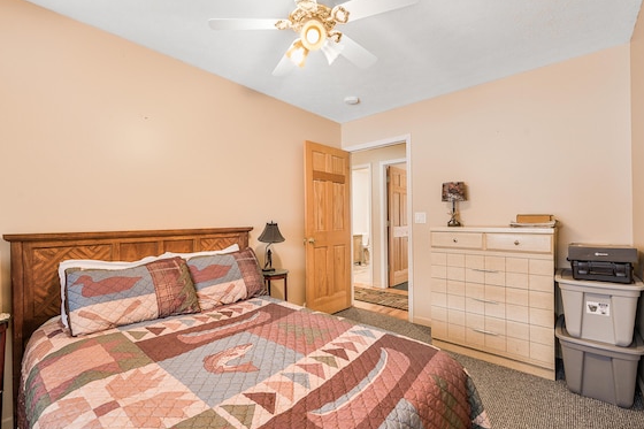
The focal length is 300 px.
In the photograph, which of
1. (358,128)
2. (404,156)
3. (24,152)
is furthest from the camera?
(404,156)

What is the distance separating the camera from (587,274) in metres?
2.08

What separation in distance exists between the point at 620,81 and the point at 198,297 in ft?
11.3

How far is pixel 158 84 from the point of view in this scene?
230 centimetres

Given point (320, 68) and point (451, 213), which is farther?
point (451, 213)

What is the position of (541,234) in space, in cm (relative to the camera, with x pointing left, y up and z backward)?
(-160, -15, -226)

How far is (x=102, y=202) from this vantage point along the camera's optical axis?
79.1 inches

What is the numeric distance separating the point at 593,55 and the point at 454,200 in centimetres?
148

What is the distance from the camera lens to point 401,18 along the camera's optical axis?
1974 millimetres

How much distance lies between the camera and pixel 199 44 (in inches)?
86.7

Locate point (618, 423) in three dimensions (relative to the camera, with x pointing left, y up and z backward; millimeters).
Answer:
(-1690, -1200, -1757)

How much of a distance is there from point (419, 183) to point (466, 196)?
1.68 ft

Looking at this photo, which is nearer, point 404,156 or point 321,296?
point 321,296

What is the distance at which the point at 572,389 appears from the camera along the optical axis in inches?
81.7

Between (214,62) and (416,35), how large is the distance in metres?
1.58

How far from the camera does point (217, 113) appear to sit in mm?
2683

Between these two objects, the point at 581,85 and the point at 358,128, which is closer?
the point at 581,85

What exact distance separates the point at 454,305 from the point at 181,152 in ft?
8.82

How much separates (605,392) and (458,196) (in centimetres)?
171

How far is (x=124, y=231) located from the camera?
2.06 metres

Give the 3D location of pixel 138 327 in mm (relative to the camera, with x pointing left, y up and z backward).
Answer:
(999, -613, -1579)

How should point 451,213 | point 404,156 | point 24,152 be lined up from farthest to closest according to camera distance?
point 404,156
point 451,213
point 24,152

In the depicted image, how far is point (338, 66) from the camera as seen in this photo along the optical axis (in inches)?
101
